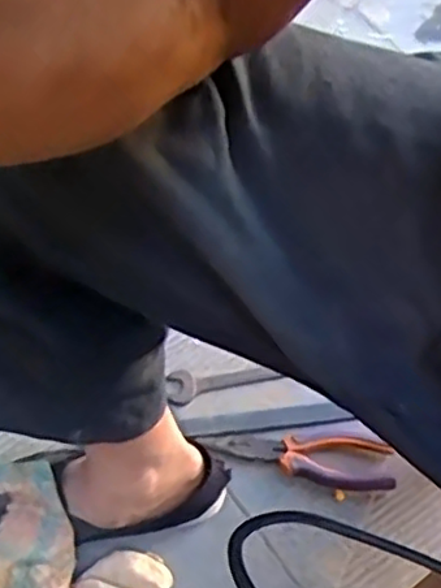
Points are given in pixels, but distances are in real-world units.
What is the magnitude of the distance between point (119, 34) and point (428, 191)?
6.77 inches

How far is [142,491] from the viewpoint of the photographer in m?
0.62

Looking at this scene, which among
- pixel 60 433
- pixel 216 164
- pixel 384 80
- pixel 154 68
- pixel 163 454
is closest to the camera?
pixel 154 68

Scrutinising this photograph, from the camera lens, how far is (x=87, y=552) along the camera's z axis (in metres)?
0.68

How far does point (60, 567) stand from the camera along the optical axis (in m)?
0.63

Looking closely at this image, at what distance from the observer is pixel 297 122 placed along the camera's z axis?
0.34 m

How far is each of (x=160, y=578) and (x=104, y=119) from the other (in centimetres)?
49.7

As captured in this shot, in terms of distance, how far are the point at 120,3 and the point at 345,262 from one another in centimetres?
15.8

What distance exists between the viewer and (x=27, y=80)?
21.4 centimetres

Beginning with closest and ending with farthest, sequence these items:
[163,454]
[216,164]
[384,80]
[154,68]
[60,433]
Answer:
[154,68]
[216,164]
[384,80]
[60,433]
[163,454]

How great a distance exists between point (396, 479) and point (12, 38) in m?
0.60

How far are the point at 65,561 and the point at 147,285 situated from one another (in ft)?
1.22

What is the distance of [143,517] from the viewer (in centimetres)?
64.9

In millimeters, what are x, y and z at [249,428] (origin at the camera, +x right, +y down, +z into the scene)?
(28, 130, 746)

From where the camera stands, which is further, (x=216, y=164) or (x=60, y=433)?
(x=60, y=433)

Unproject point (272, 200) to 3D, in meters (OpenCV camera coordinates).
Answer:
(0.021, -0.038, 0.336)

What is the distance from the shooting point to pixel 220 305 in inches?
13.86

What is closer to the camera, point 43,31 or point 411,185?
point 43,31

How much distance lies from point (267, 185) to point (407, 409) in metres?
0.13

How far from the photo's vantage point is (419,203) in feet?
1.17

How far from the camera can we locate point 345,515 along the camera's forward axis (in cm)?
70.4

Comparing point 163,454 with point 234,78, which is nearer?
point 234,78

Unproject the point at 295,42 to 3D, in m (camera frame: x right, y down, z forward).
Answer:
(0.032, -0.106, 0.355)
